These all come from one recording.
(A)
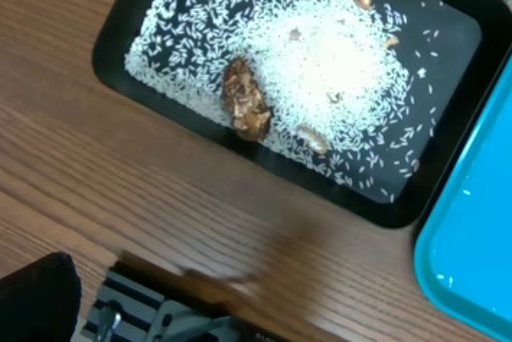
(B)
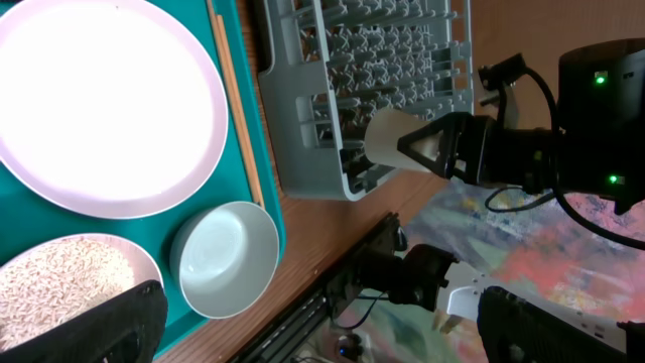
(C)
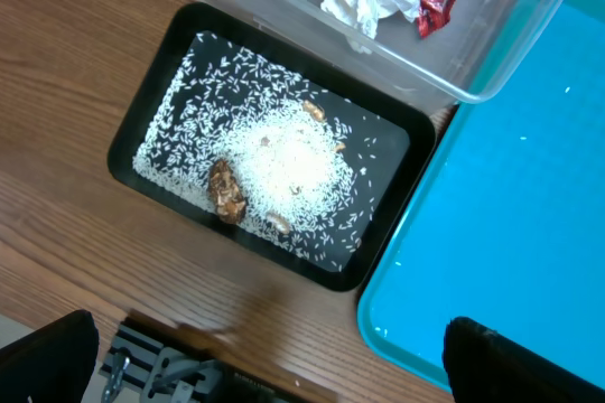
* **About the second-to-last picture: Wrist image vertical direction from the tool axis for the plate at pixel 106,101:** Up
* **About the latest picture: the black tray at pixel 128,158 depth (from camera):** 376 mm
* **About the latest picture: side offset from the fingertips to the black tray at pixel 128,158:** Left by 149 mm
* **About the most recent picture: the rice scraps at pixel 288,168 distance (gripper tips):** 289 mm
